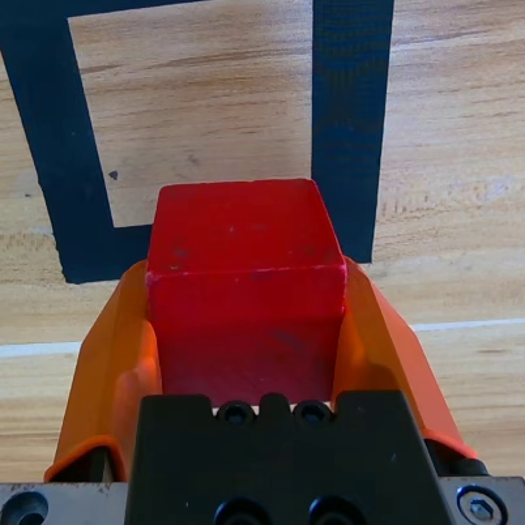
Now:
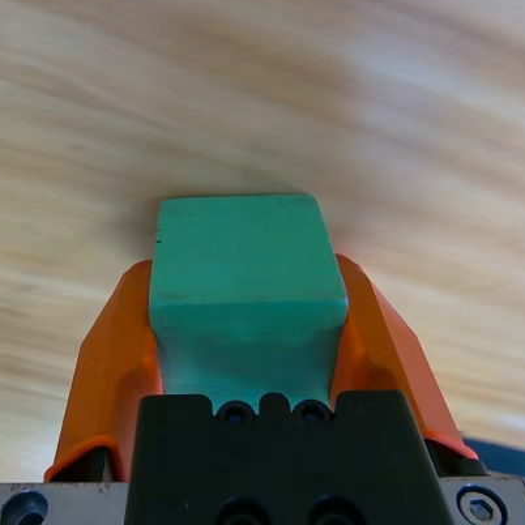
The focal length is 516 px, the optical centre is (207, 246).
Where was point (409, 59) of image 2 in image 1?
out of view
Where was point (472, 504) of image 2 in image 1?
on the gripper
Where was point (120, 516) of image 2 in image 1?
on the gripper
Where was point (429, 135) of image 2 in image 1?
out of view
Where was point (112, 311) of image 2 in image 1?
on the gripper
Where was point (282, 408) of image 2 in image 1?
on the gripper
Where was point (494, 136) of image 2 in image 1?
out of view
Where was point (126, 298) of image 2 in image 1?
on the gripper
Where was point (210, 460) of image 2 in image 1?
on the gripper
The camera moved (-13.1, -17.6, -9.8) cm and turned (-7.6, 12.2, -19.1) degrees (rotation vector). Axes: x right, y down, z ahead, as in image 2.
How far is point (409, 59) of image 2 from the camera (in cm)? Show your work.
Same point in image 1: out of view, so can't triangulate
Estimated depth: about 11.2 cm
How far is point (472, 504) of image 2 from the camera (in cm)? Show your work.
Same point in image 1: it moves with the camera, so can't triangulate
Estimated depth: about 7.5 cm
